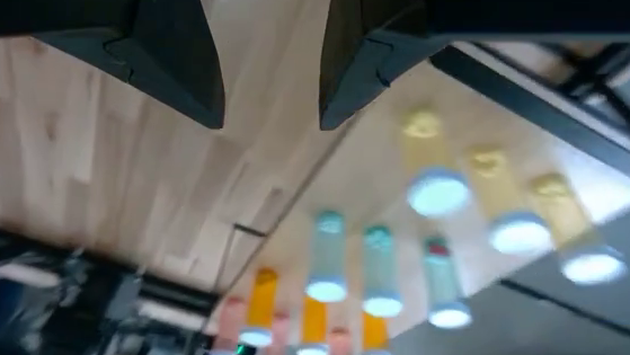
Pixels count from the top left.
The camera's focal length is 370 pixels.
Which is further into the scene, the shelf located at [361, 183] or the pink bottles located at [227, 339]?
The pink bottles.

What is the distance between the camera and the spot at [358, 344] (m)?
0.443 metres.

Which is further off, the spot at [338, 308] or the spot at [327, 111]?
The spot at [338, 308].

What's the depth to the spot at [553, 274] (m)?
2.016 metres.

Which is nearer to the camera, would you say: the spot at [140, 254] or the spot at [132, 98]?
The spot at [132, 98].

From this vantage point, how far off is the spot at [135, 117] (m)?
0.406 metres.

